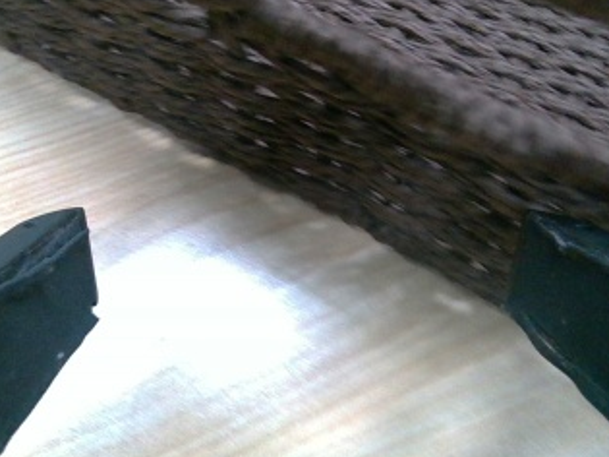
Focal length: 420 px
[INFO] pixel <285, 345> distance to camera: 12.6 cm
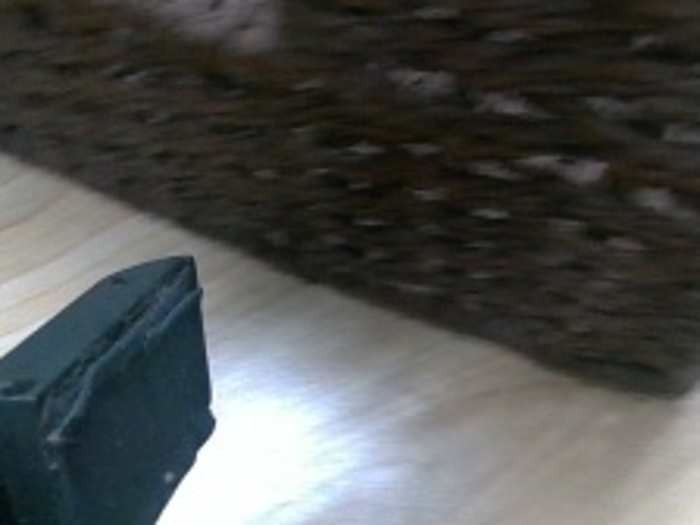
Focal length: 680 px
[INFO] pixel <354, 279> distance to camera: 16.7 cm
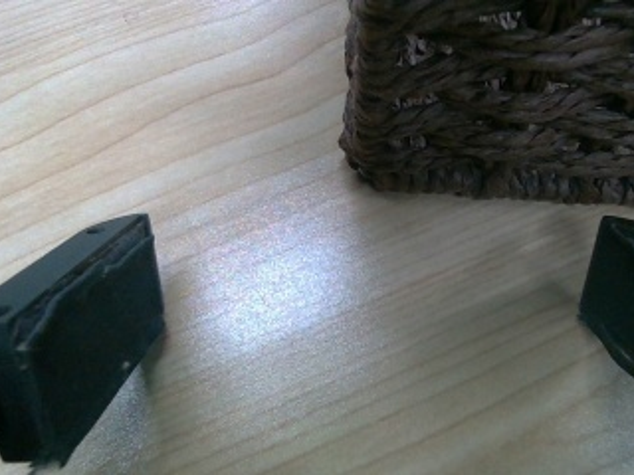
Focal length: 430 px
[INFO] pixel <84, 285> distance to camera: 6.5 cm
